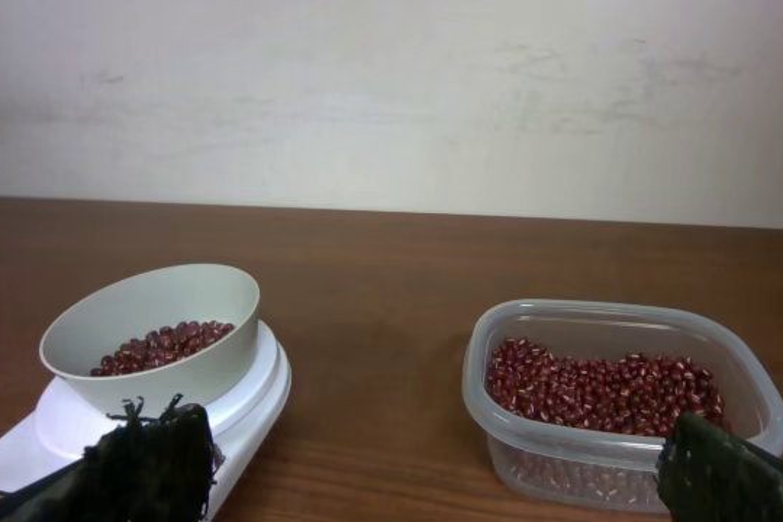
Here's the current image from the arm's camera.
Operator: gripper-frame offset to the scale @ 39,447, in cm?
Robot: 24.0 cm to the left, then 14.4 cm down, then 13.2 cm forward
Operator: The bowl @ 189,292 sits on which side of the fingers, left or right?
Robot: Left
Operator: With 46 cm more along my pointing direction, would I still be short of the bowl @ 189,292? Yes or no?
Robot: No
